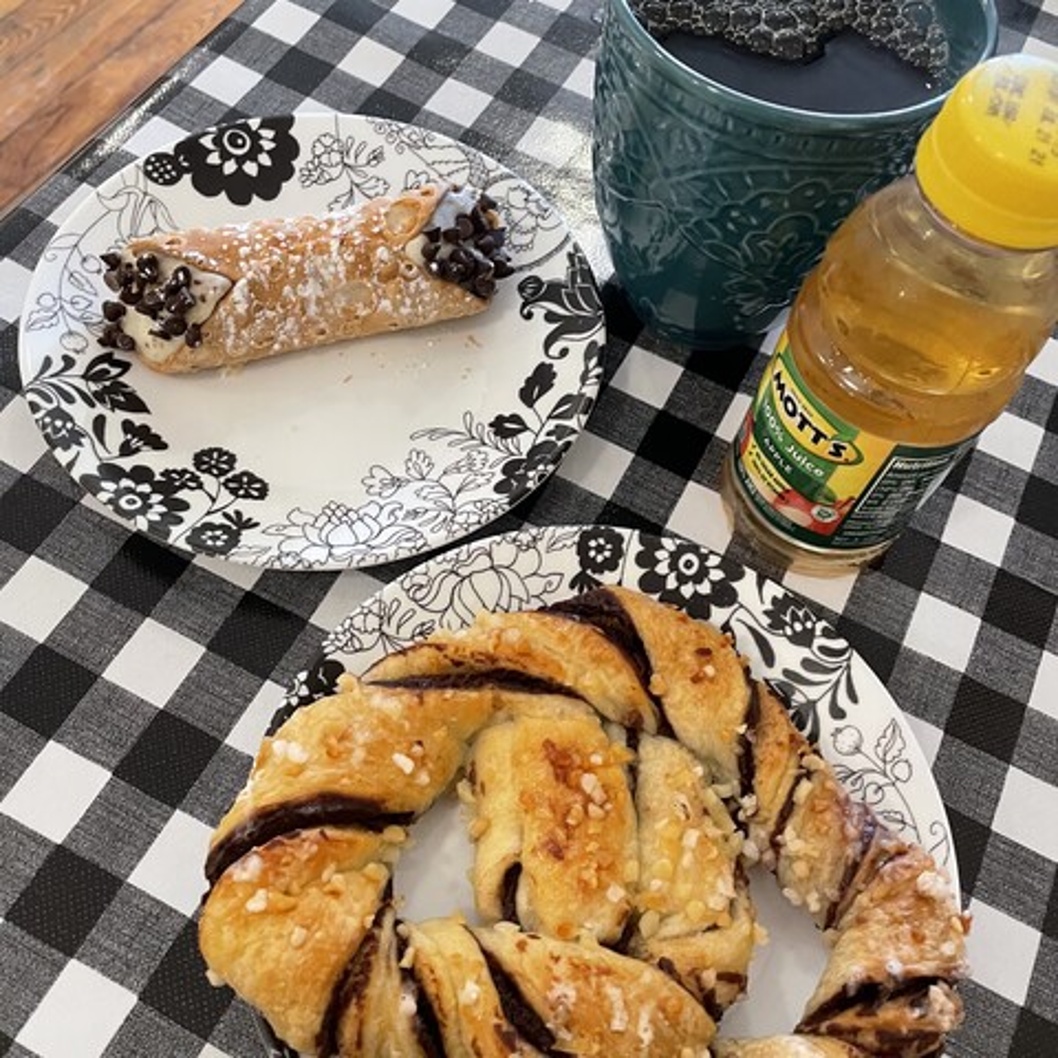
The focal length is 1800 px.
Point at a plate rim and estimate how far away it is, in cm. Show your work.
Pixel: (371, 549)
Edge pixels: (18, 347), (600, 364)
Size in the image = √((600 − 18)² + (364 − 347)²) = 582 px
True size ≈ 20.5 cm
Distance from the camera = focal length × true size / size in the image = 1800 × 20.5 / 582 = 63.4 cm
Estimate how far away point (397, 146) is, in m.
0.710
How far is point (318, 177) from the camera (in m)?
0.705
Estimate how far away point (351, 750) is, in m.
0.542
